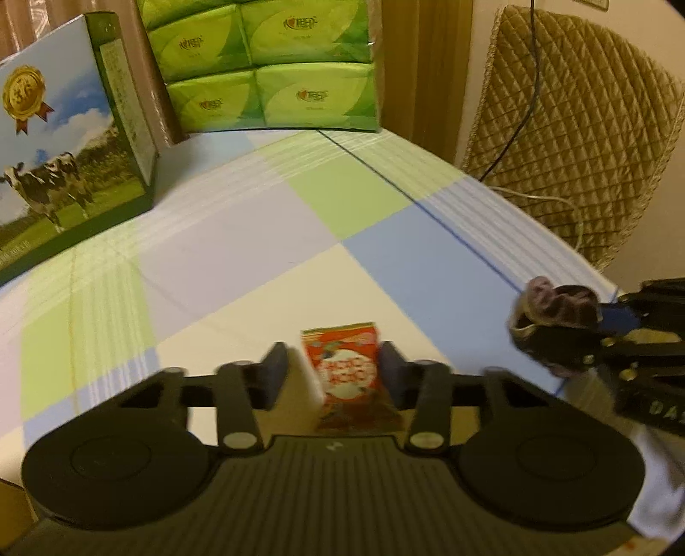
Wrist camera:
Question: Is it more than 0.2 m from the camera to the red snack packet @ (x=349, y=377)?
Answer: No

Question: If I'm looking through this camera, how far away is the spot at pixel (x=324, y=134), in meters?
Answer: About 0.337 m

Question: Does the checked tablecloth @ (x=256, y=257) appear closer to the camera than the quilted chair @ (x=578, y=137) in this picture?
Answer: Yes

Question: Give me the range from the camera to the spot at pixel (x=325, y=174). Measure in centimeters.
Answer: About 28.2 cm

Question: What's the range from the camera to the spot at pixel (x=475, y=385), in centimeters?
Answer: About 8.6 cm

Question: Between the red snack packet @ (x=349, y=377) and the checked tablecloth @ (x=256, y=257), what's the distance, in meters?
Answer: About 0.113 m

